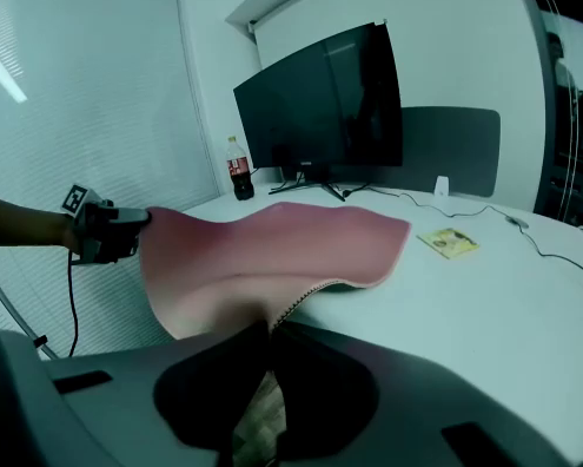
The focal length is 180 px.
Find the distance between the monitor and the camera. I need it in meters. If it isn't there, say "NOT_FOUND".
Judging by eye, the monitor is 0.440 m from the camera.
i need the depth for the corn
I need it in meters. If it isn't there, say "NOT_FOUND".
NOT_FOUND
